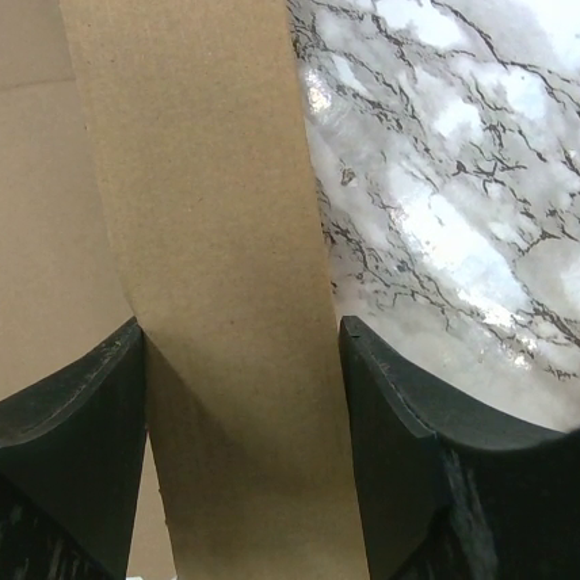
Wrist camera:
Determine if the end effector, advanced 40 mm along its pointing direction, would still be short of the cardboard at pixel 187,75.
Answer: No.
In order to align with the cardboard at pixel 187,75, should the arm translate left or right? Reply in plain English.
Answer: Relative to the end effector, the cardboard at pixel 187,75 falls on the left.
